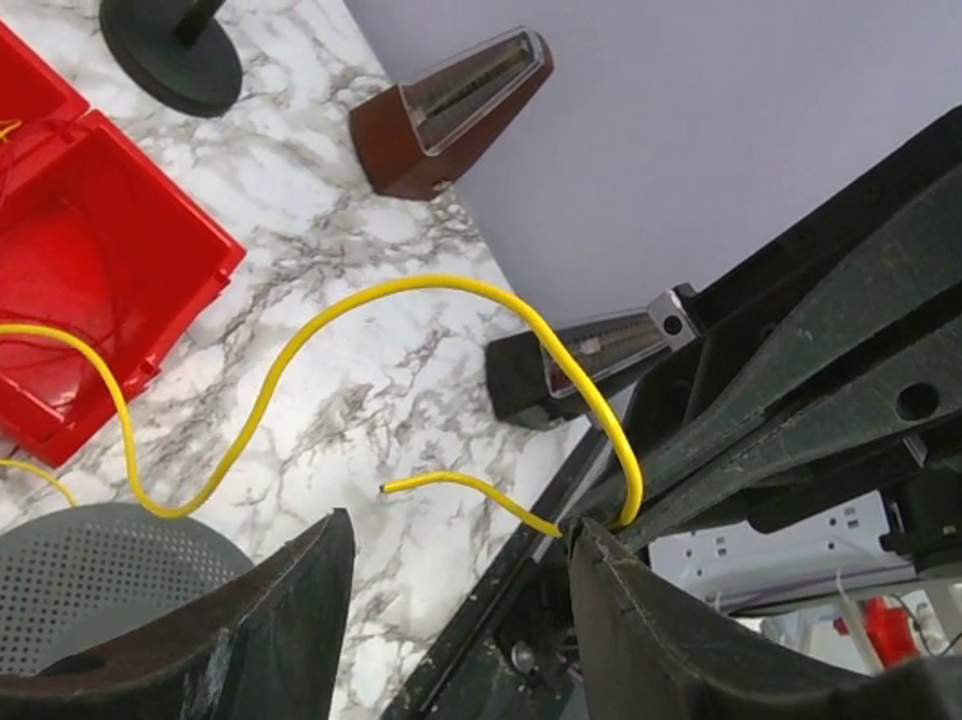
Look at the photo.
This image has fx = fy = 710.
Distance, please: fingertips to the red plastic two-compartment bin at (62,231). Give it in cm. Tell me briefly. My estimate: 44.9 cm.
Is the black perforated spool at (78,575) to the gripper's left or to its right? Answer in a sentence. For the black perforated spool at (78,575), it's left.
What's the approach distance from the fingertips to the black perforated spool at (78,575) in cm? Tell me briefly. 9.6 cm along the approach axis.
